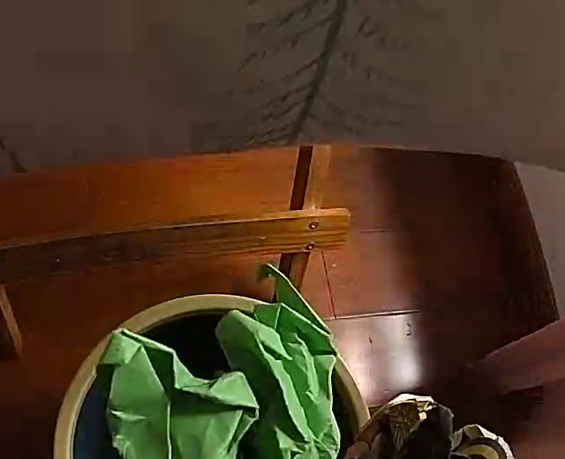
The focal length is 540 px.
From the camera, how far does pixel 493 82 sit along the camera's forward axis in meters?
0.14

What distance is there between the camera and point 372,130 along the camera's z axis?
0.533 feet

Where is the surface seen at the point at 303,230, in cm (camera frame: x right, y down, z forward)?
(2.1, 0.1, 55.5)

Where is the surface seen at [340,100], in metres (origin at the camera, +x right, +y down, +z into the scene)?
(0.016, -0.035, 0.144)

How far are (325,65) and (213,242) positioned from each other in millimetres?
416

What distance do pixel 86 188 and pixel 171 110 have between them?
1.976 ft

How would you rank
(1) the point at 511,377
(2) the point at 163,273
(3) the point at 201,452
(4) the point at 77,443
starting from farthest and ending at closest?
(2) the point at 163,273
(1) the point at 511,377
(4) the point at 77,443
(3) the point at 201,452

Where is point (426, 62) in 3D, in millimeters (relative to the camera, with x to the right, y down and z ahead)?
(37, -44, 131)

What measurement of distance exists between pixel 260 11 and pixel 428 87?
0.06 meters

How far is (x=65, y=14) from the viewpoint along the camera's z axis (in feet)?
0.31

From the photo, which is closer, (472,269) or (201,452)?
(201,452)

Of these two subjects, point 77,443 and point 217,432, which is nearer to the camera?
point 217,432

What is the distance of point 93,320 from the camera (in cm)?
61.9

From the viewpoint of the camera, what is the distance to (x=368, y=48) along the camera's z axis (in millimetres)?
124

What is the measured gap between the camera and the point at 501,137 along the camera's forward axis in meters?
0.17

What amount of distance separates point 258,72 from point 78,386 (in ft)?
1.00

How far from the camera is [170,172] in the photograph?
730 mm

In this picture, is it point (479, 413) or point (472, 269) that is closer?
point (479, 413)

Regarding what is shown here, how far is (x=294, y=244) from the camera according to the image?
1.853 ft

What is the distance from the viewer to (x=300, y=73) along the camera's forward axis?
5.13 inches

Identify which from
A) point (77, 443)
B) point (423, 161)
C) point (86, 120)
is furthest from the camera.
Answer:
point (423, 161)

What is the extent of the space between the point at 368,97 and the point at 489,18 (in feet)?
0.14

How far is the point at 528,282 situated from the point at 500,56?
0.70 m
